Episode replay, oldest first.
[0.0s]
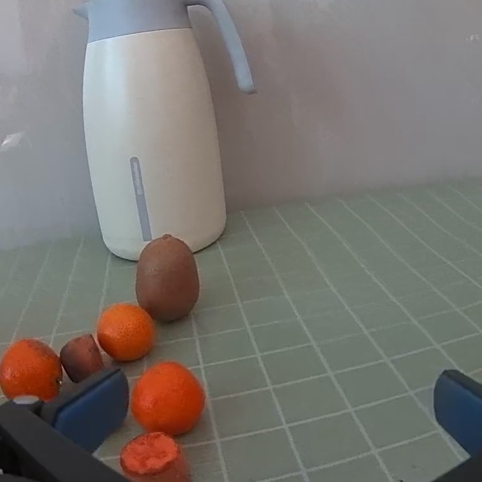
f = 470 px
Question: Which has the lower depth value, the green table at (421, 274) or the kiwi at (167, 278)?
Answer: The kiwi.

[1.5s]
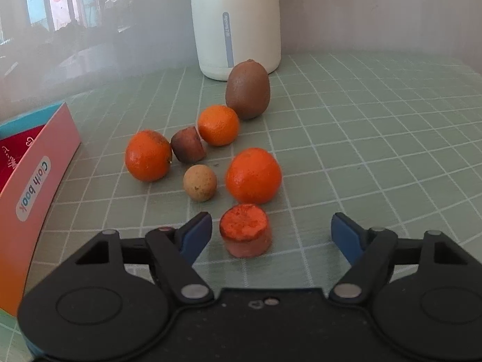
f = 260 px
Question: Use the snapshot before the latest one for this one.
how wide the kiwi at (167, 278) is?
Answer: 4.6 cm.

